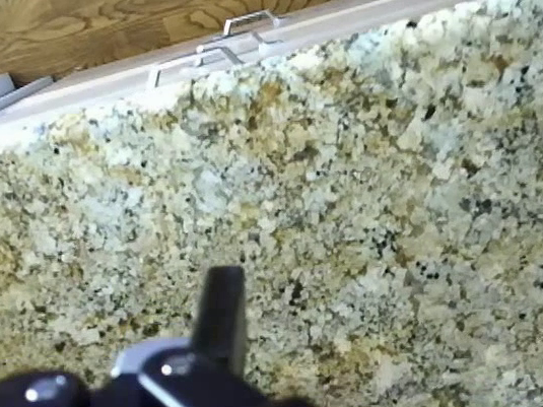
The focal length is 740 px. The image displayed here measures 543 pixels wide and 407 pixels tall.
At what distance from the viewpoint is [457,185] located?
0.57 meters

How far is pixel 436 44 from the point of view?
534 millimetres

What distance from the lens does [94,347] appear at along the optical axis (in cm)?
62.9

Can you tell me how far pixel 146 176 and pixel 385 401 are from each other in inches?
10.91

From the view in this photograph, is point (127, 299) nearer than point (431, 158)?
No

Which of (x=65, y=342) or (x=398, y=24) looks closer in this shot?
(x=398, y=24)

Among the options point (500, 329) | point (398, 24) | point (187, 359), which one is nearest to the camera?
point (187, 359)

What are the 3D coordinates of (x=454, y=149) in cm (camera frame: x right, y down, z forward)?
(13.8, -4.1, 55.9)

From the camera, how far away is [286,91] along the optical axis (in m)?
0.55

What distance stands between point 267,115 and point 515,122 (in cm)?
18.5

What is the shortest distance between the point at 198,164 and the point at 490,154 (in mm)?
222

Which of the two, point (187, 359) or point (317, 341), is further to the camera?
point (317, 341)

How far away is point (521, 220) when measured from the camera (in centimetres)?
57.3

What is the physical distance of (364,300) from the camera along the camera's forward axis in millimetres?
602

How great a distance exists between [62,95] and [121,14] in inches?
15.94

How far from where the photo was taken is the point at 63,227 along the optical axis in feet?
1.96

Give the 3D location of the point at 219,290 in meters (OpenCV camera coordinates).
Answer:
(-0.010, 0.017, 0.143)

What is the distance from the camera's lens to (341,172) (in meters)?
0.57

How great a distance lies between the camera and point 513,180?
1.849 ft

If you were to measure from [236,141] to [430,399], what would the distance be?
0.28 meters

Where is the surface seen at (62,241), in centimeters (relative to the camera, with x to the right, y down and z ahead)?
(-16.5, 3.0, 60.0)

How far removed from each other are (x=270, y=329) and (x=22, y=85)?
108.7 centimetres

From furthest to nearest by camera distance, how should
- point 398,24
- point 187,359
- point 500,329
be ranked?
point 500,329 → point 398,24 → point 187,359
